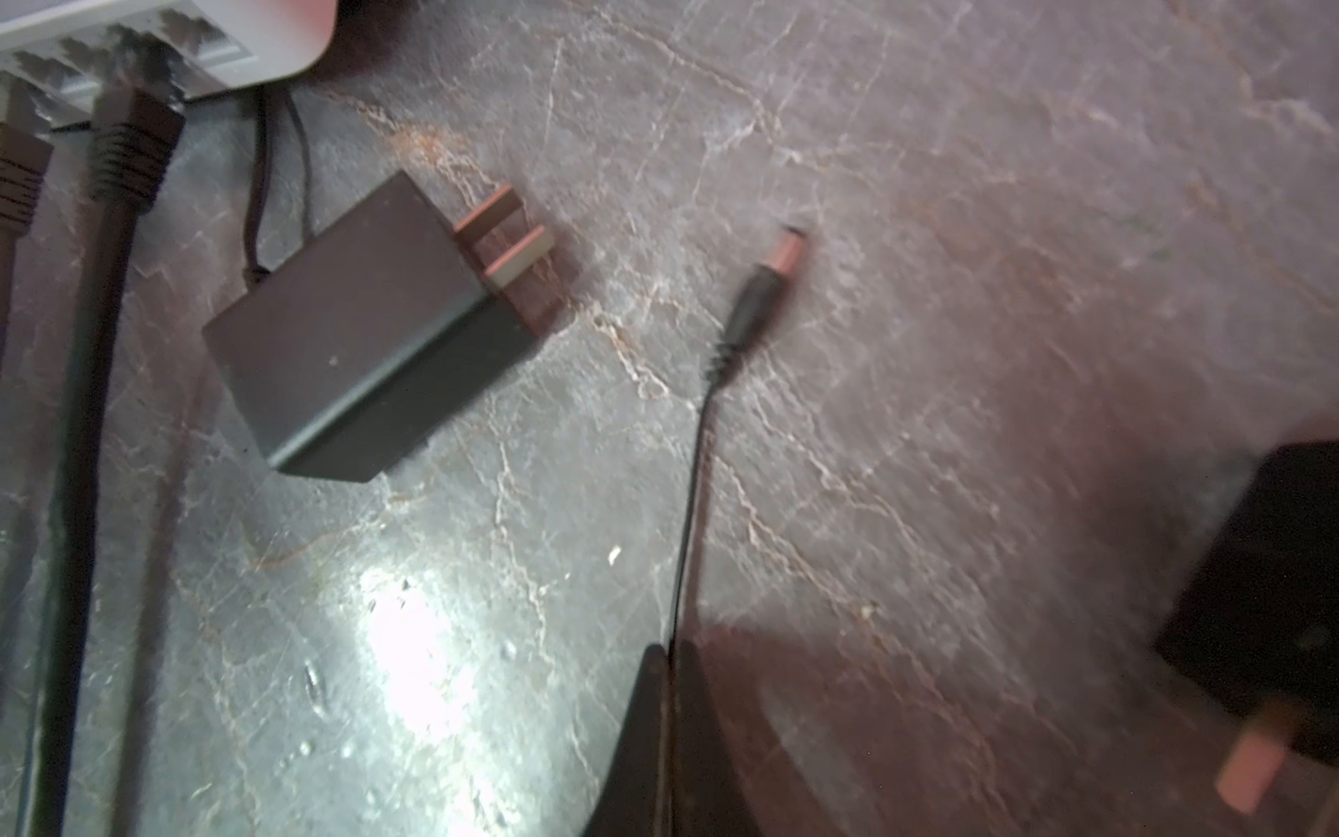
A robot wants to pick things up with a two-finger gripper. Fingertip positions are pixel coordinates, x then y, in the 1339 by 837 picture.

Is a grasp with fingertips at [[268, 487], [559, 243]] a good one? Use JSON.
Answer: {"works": true}

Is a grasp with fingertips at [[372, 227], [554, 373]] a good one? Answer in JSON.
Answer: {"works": true}

